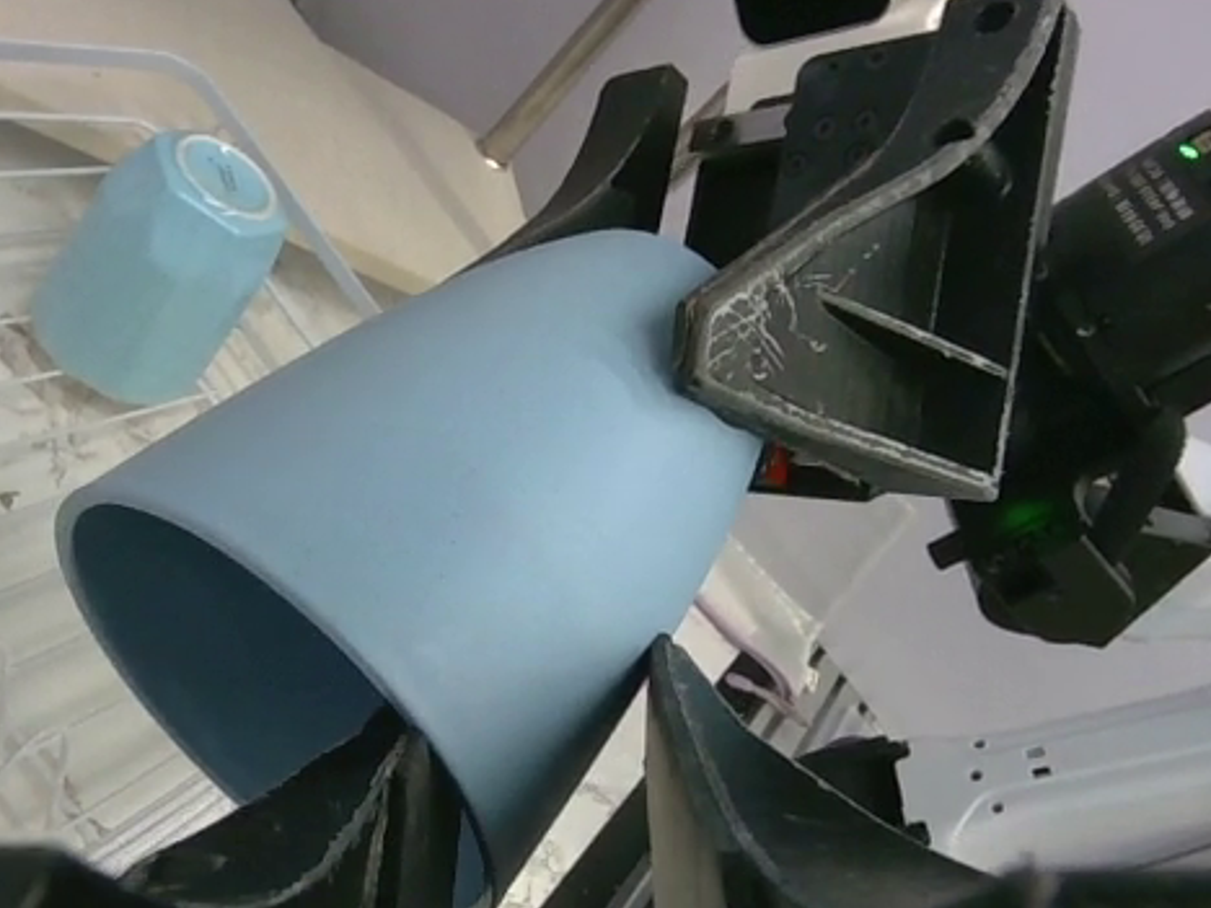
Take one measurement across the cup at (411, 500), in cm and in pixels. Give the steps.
Actual span ~ 10.7 cm
Edges: (225, 791), (582, 236)
Apparent span = sqrt((582 - 225)**2 + (791 - 236)**2) = 660 px
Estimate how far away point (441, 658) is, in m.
0.11
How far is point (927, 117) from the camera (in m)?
0.19
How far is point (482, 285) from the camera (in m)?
0.15
